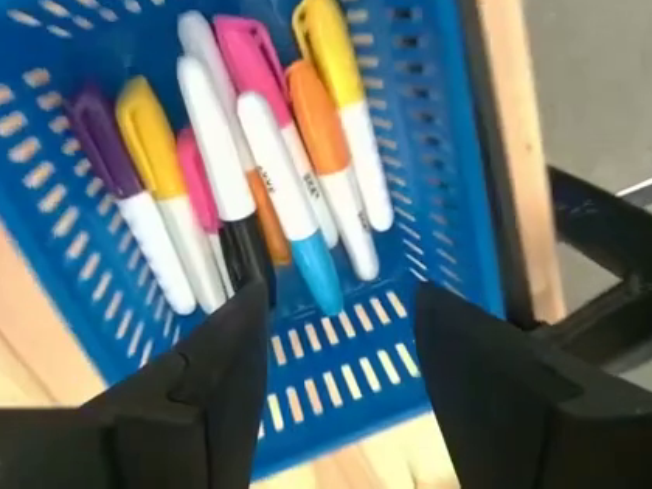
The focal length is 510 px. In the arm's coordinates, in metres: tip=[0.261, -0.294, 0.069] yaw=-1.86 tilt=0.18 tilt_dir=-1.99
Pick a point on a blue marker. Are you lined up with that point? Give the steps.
Blue marker: at (286, 191)
Where the gripper would land: (291, 199)
Offset right in the picture: about -0.001 m
Offset up in the picture: about 0.003 m
Picture right, in the arm's axes = (cos(yaw), sin(yaw)) = (cos(-1.86), sin(-1.86)) = (-0.285, -0.958)
Picture up, in the arm's axes = (-sin(yaw), cos(yaw)) = (0.958, -0.285)
Move = offset right * picture right + offset up * picture up = -0.001 * (-0.285, -0.958) + 0.003 * (0.958, -0.285) = (0.003, 0.000) m
Goal = tip + move = (0.261, -0.294) + (0.003, 0.000) = (0.264, -0.294) m
Distance to move = sqrt(0.003^2 + 0.000^2) = 0.003 m
Lined up (within 0.02 m)? 0.003 < 0.02, so yes
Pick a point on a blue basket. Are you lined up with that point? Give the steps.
Blue basket: at (69, 25)
Where the gripper would land: (291, 199)
Offset right in the picture: about -0.060 m
Offset up in the picture: about 0.054 m
Picture right, in the arm's axes = (cos(yaw), sin(yaw)) = (cos(-1.86), sin(-1.86)) = (-0.285, -0.958)
Picture up, in the arm's axes = (-sin(yaw), cos(yaw)) = (0.958, -0.285)
Move = offset right * picture right + offset up * picture up = -0.060 * (-0.285, -0.958) + 0.054 * (0.958, -0.285) = (0.069, 0.042) m
Goal = tip + move = (0.261, -0.294) + (0.069, 0.042) = (0.330, -0.252) m
Distance to move = sqrt(0.069^2 + 0.042^2) = 0.081 m
Lined up (within 0.02 m)? 0.081 >= 0.02, so no
